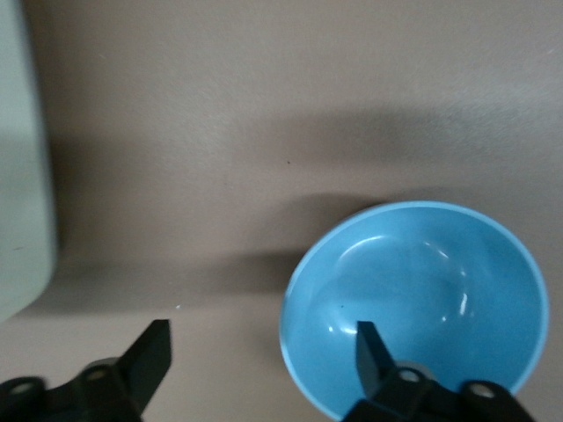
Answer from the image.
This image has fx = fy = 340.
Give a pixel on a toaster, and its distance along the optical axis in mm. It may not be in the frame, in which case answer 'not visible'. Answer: not visible
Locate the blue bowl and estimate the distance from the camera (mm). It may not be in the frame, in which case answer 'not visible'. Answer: column 423, row 291, 213 millimeters
